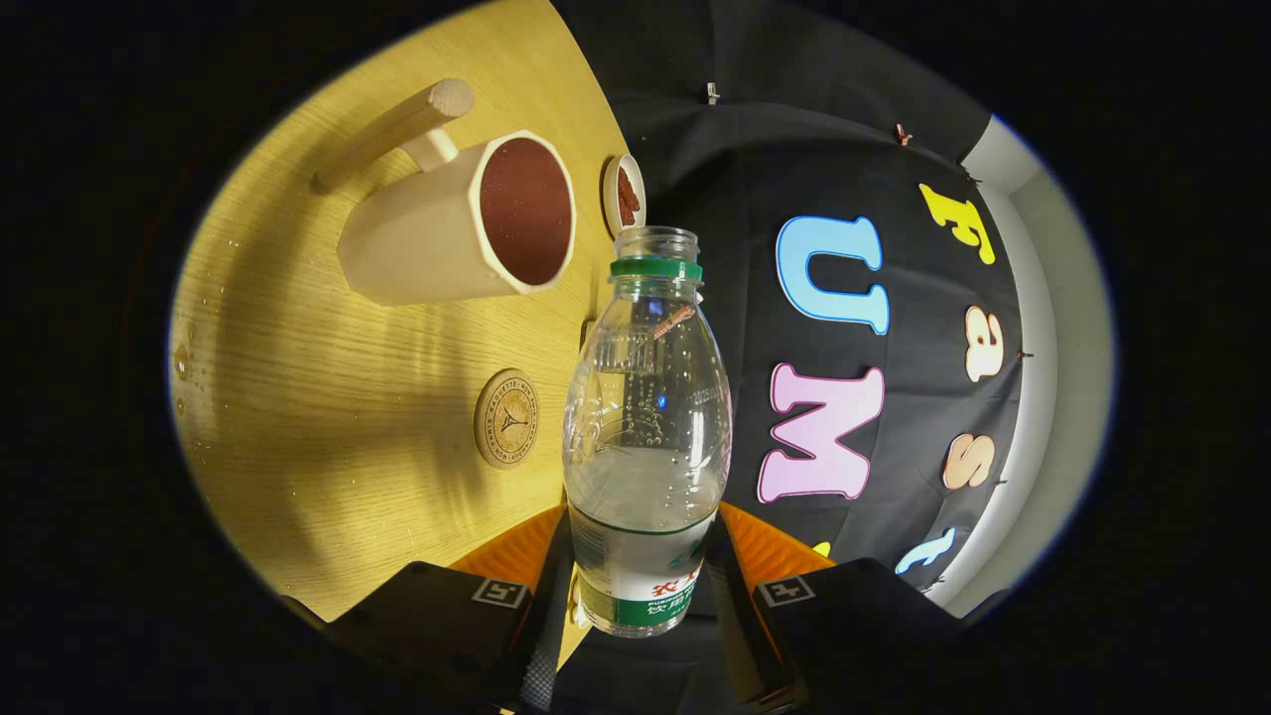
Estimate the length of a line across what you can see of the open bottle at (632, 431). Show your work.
Actual span ~ 5.5 cm
Endpoints: (563, 431), (731, 431)
Apparent span = 731 - 563 = 168 px
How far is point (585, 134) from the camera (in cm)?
35.3
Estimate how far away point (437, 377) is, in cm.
17.7
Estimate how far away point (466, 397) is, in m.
0.20
